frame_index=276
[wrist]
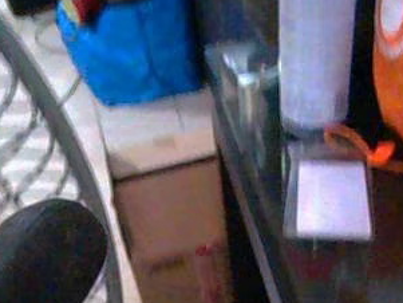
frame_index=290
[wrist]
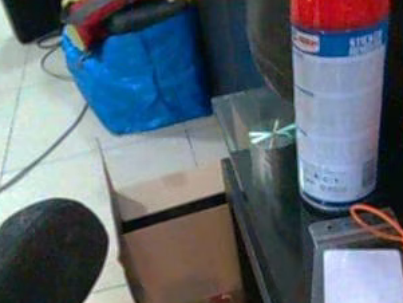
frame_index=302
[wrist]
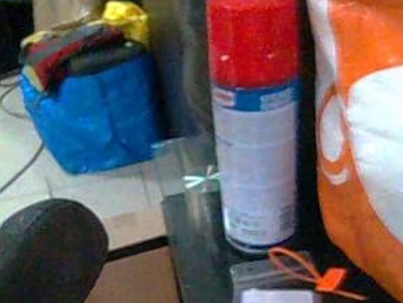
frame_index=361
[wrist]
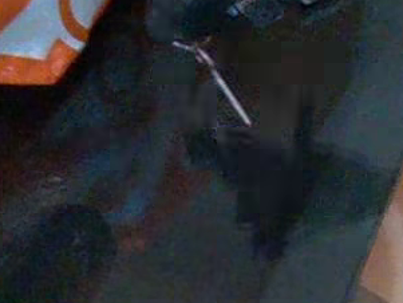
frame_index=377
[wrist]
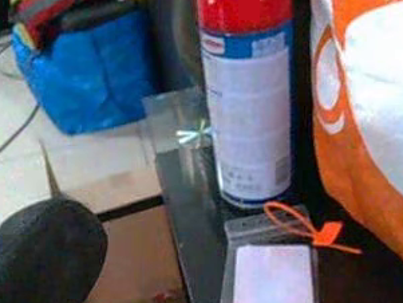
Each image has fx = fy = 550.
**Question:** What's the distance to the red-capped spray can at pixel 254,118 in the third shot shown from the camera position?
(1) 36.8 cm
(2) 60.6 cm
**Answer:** (1)

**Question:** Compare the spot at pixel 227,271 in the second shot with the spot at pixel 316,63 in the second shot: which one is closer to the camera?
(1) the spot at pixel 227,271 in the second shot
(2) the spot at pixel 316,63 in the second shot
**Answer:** (2)

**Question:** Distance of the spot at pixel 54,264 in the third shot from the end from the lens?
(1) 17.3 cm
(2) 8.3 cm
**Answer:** (2)

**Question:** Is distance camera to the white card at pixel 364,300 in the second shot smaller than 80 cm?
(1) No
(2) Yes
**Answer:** (2)

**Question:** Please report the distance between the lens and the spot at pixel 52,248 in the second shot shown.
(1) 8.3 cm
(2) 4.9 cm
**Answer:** (1)

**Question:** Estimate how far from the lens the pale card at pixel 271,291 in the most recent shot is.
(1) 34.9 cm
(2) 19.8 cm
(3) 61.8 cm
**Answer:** (1)

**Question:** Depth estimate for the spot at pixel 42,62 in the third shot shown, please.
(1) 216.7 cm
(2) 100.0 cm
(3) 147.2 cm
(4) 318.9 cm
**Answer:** (3)

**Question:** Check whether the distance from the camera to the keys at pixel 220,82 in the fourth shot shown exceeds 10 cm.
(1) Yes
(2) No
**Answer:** (1)

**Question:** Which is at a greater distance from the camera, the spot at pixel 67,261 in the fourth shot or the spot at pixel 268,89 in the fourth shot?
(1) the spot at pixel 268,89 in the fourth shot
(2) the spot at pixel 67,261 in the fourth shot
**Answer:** (1)

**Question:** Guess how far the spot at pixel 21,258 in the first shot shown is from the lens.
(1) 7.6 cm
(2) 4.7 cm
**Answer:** (1)

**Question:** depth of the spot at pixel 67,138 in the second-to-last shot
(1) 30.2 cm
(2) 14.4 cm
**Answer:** (1)

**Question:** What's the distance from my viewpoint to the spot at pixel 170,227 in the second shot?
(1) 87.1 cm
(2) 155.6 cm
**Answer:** (1)

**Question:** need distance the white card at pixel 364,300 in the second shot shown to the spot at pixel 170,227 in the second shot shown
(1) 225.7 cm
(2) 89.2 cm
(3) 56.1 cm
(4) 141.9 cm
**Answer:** (3)

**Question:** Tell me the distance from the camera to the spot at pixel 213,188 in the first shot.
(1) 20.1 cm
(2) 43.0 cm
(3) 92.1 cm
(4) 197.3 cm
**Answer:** (3)

